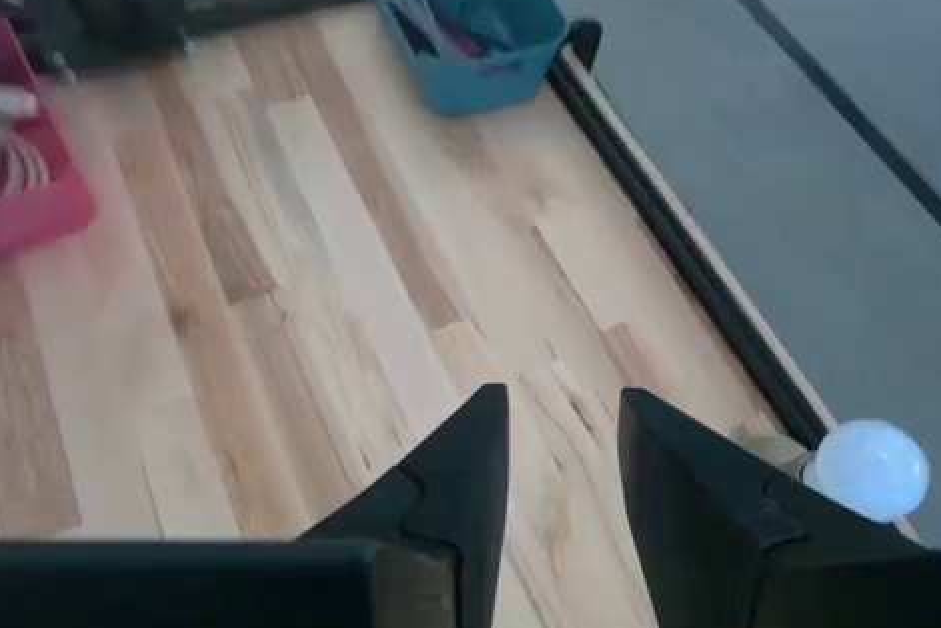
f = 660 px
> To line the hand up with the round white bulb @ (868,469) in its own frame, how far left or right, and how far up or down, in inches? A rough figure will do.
8 in to the right and 6 in down
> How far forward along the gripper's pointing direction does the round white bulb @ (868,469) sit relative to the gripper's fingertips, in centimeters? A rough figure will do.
22 cm
